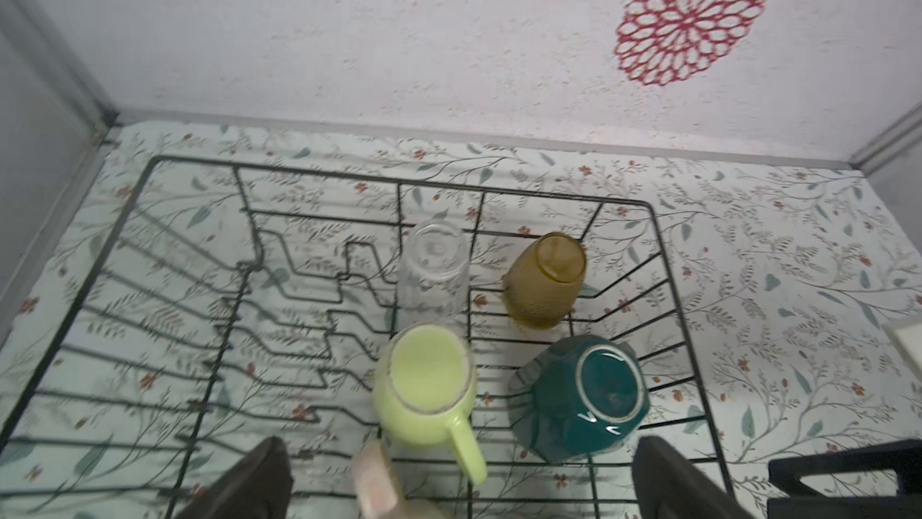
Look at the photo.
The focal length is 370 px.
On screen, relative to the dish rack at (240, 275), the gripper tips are lower.
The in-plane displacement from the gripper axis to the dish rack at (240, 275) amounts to 23.3 centimeters left and 10.9 centimeters down.
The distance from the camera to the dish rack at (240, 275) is 38.7 centimeters.
